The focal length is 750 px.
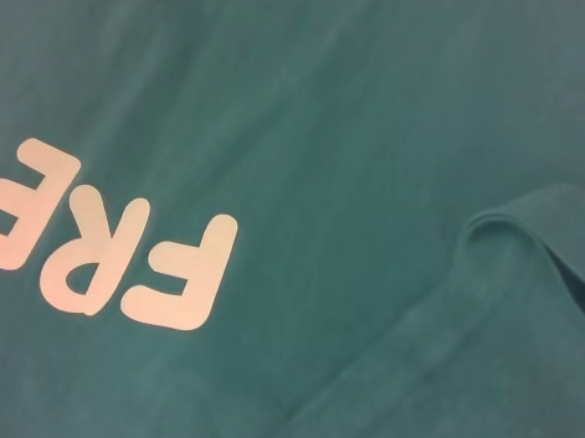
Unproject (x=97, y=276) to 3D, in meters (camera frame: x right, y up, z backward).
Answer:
(-0.074, -0.022, -0.283)

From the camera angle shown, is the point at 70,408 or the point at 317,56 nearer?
the point at 70,408

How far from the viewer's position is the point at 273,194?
0.286 meters

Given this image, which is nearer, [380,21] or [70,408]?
[70,408]

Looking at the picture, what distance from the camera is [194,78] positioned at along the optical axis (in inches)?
12.39

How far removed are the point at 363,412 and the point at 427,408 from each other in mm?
21

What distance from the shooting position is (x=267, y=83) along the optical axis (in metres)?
0.308

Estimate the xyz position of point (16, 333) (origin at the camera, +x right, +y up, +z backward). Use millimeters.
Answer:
(-103, -43, -279)

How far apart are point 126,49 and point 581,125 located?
0.187m

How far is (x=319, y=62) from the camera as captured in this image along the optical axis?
0.308 meters

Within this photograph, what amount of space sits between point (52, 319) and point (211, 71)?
119 mm

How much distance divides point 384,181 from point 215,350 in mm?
88

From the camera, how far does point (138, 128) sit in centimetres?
30.9

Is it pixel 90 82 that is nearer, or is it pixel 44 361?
pixel 44 361

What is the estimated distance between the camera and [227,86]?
1.019ft

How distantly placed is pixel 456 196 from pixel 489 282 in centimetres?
3.5

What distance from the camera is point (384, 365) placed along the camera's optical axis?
251 mm

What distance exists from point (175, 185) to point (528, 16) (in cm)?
15.3

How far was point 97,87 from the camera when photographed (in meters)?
0.321

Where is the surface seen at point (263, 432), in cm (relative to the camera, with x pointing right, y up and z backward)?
(-0.9, -7.1, -24.8)

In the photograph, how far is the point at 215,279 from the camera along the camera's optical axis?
0.901ft
